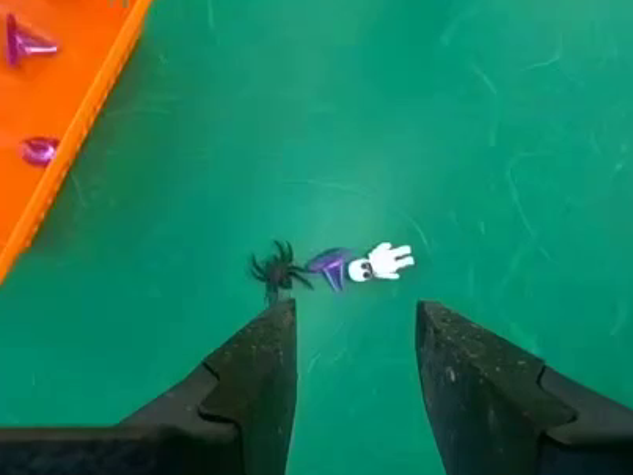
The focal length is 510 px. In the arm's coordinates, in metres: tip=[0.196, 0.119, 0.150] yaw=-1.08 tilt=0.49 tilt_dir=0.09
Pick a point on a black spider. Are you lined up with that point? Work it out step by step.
Black spider: at (275, 268)
Spot straight below the gripper: (270, 300)
Error right in the picture ≈ 0.002 m
Error up in the picture ≈ 0.017 m
Picture right, in the arm's axes = (cos(yaw), sin(yaw)) = (cos(-1.08), sin(-1.08)) = (0.471, -0.882)
Picture up, in the arm's axes = (-sin(yaw), cos(yaw)) = (0.882, 0.471)
Move = error right · picture right + error up · picture up = 0.002 · (0.471, -0.882) + 0.017 · (0.882, 0.471) = (0.016, 0.006) m
Target = tip + move = (0.196, 0.119) + (0.016, 0.006) = (0.212, 0.125) m
Distance to move = √(0.016² + 0.006²) = 0.017 m
Lined up (within 0.02 m)? 0.017 < 0.02, so yes
